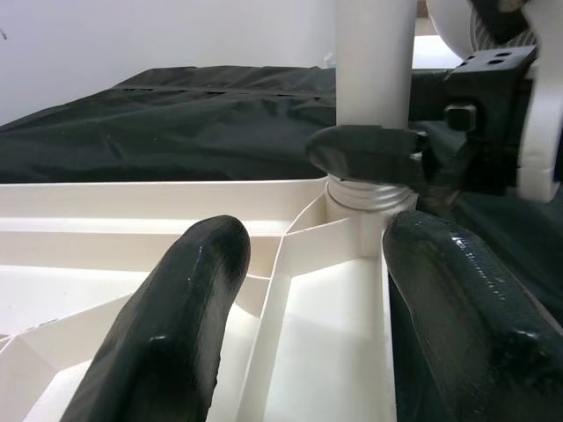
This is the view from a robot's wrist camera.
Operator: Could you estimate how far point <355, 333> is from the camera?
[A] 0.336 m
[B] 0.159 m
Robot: [B]
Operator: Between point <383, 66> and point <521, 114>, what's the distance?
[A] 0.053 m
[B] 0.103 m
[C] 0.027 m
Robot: [A]
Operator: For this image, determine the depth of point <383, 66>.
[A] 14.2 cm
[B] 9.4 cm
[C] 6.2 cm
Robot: [A]
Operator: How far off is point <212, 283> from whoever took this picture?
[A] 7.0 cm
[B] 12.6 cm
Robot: [A]
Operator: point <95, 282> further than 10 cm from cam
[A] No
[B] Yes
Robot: [B]
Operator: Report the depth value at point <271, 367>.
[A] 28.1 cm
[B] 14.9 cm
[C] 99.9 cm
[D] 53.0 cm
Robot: [B]
